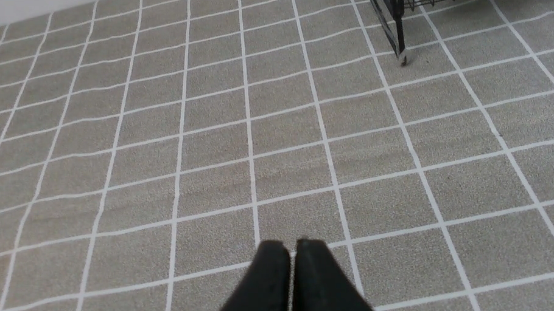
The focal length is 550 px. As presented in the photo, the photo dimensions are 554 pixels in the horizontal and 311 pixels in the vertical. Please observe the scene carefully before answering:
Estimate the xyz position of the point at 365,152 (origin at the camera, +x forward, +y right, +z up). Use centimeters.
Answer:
(32.6, 5.3, 0.2)

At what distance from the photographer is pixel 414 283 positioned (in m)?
0.259

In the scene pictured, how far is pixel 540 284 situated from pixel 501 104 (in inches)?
4.89

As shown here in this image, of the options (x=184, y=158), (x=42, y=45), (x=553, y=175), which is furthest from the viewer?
(x=42, y=45)

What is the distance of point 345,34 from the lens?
420 mm

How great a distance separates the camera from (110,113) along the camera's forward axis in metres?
0.412

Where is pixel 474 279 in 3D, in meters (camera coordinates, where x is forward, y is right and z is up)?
(0.254, 0.091, -0.057)

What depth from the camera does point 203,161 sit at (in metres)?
0.351

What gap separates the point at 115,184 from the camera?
352 mm

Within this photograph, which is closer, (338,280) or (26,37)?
(338,280)

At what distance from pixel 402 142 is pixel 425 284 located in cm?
9.7

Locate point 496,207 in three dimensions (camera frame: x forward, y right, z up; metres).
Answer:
(0.279, 0.111, -0.026)

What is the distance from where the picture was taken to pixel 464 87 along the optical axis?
0.349 metres

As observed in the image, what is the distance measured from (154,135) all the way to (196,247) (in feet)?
0.362

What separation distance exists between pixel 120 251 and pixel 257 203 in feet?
0.265

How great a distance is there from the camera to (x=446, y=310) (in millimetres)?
246

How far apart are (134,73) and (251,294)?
0.383 meters

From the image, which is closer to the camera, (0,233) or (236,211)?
(236,211)

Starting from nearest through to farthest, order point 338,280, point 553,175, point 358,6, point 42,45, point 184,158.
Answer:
point 338,280 < point 553,175 < point 184,158 < point 358,6 < point 42,45

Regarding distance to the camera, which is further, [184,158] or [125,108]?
[125,108]

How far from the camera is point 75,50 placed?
0.495m

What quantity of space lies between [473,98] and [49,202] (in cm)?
27.5

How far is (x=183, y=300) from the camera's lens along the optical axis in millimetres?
279
